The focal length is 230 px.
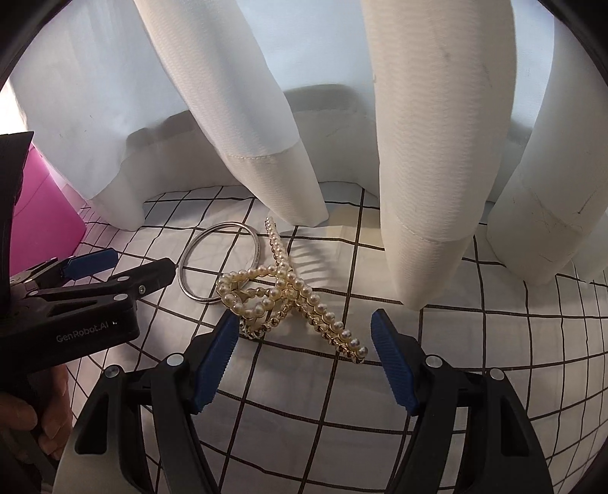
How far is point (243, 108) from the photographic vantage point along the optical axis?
94 millimetres

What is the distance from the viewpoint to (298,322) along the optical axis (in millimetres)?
135

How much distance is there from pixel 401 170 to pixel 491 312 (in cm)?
11.9

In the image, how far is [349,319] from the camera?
132 millimetres

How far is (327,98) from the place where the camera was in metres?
0.14

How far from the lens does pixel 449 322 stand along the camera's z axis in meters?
0.12

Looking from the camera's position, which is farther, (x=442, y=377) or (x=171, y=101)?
(x=171, y=101)

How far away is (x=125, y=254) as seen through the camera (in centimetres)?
19.7

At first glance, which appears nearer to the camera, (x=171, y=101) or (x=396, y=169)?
(x=396, y=169)

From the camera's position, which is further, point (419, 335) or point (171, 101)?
point (171, 101)

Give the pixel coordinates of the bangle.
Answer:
(220,262)

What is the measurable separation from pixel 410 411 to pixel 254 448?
91 millimetres

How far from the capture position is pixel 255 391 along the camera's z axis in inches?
4.57

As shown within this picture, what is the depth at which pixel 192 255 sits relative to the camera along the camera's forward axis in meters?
0.18

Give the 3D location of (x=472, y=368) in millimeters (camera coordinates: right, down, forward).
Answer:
(99, 64, 100)

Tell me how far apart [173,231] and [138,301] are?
0.249ft

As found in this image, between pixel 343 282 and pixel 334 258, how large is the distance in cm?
1.9

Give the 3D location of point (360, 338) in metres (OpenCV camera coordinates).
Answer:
(0.032, 0.044, 0.125)
